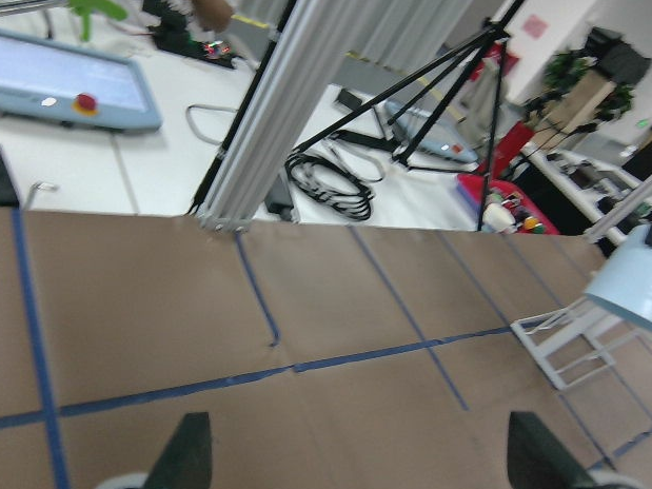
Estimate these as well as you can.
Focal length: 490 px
<question>Please tell me the depth of point x=12, y=262 as seen from the camera. [centimeters]</question>
<answer>Roughly 47.1 cm.</answer>
<question>Out of point x=487, y=412 and point x=11, y=187, which is closer in?</question>
<answer>Point x=11, y=187.</answer>
<question>Guess how far point x=127, y=43 is from the lens. [centimeters]</question>
<answer>Roughly 103.4 cm.</answer>
<question>how far point x=127, y=43 from point x=197, y=220
[centimeters]</question>
<answer>Roughly 61.6 cm.</answer>
<question>More than 70 cm between the camera and point x=359, y=180?</question>
<answer>Yes.</answer>
<question>Of point x=407, y=214 and point x=197, y=220, which lies nearer to the camera?</question>
<answer>Point x=197, y=220.</answer>
